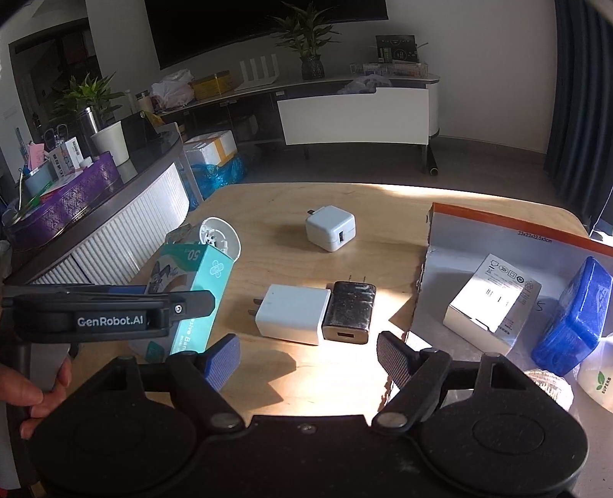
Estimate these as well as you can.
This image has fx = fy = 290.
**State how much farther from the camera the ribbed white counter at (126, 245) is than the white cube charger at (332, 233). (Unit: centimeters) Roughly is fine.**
24 cm

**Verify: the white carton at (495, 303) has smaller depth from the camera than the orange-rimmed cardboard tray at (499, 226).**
Yep

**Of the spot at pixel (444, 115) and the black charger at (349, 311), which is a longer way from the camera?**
The spot at pixel (444, 115)

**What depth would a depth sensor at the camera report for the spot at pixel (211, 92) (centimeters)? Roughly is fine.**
129 cm

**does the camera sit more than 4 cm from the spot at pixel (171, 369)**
Yep

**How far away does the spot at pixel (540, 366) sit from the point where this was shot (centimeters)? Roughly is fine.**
14 cm

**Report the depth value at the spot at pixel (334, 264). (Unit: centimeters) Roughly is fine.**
27 cm

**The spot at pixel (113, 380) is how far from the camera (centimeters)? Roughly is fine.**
7 cm

